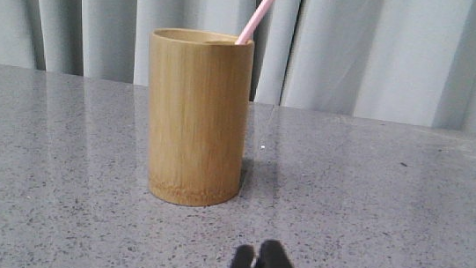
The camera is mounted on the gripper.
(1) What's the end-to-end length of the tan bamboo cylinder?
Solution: 149 mm
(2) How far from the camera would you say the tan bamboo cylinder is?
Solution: 304 mm
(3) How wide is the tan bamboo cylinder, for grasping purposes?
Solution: 76 mm
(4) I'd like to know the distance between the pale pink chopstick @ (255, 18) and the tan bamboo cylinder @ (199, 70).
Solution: 78 mm
